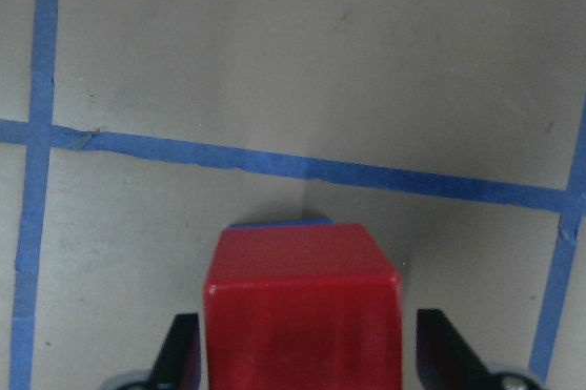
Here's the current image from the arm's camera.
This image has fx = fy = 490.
Horizontal and vertical move so the jaws point at the red block at [304, 314] in centimetres? A rough figure will do.
left: 0 and up: 2
